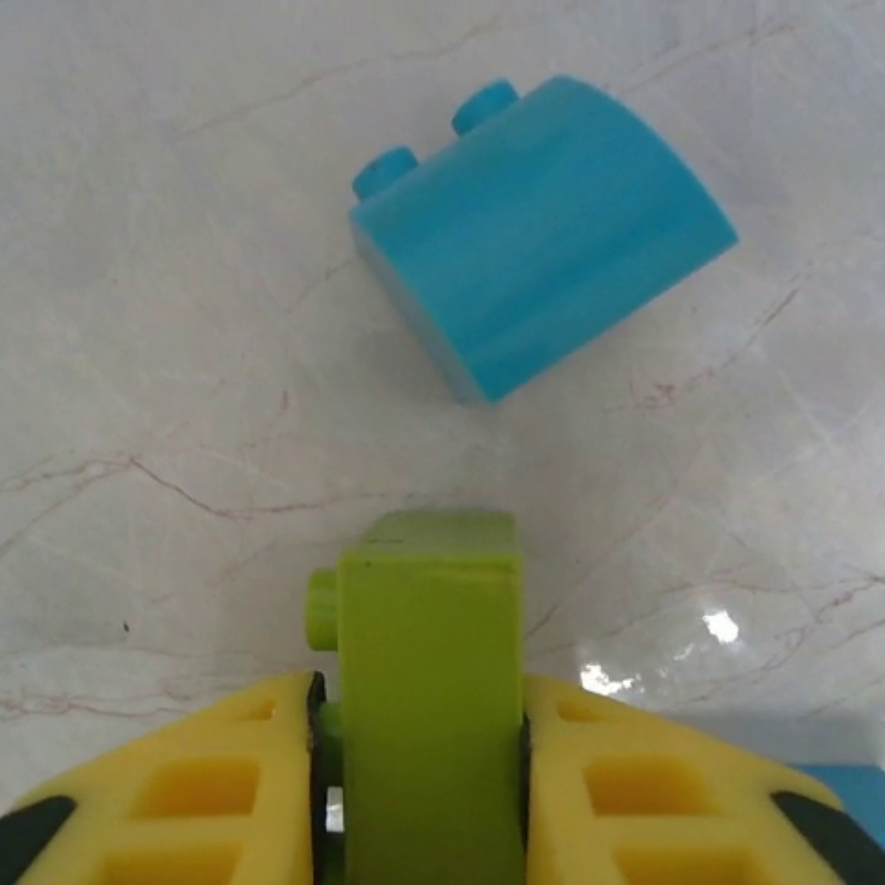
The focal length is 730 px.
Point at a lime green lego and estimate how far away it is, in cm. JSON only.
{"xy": [417, 609], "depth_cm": 7.4}
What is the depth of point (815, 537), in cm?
10.8
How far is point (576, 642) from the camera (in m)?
0.108
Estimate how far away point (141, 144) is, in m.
0.102
